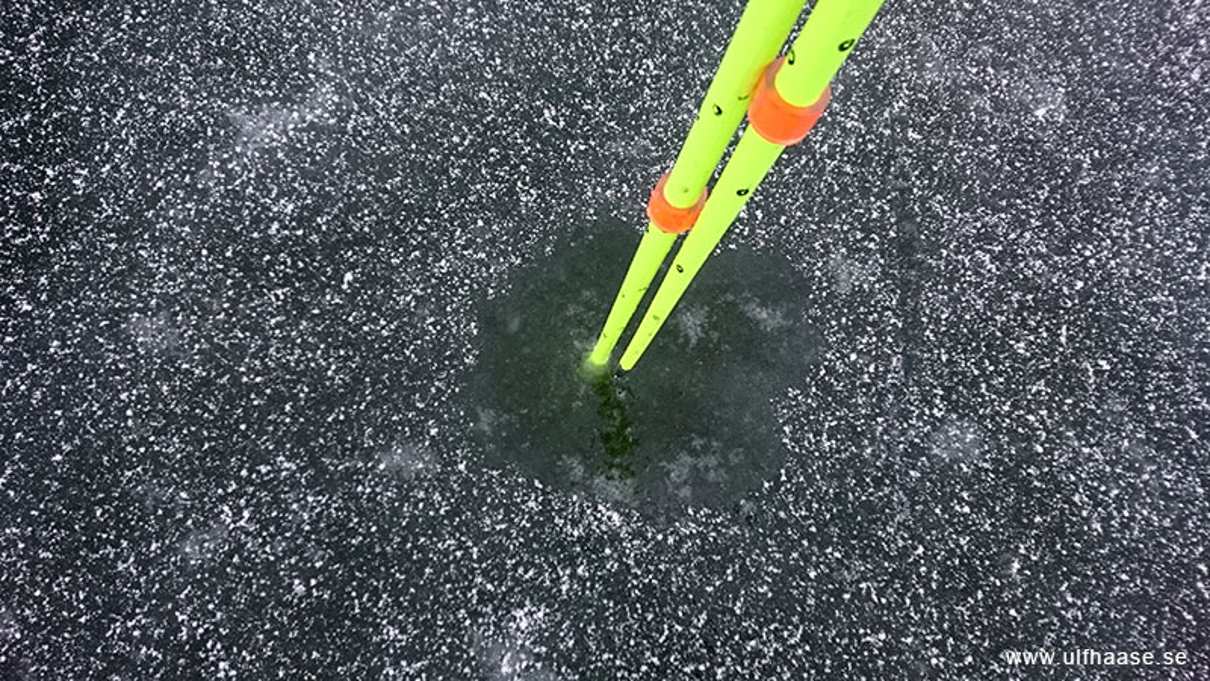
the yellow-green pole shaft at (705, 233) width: 1.1 in
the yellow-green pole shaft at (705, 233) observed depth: 39.7 in
